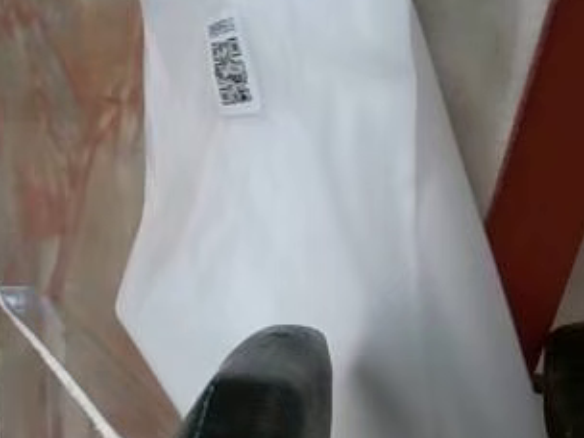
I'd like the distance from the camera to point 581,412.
3.3 inches
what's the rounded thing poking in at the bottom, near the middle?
a gripper finger
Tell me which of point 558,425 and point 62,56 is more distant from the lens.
point 62,56
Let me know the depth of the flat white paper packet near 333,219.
4.6 inches
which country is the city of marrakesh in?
morocco
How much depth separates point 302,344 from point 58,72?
6.1 inches
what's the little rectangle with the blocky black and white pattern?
a qr code sticker
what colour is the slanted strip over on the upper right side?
reddish brown
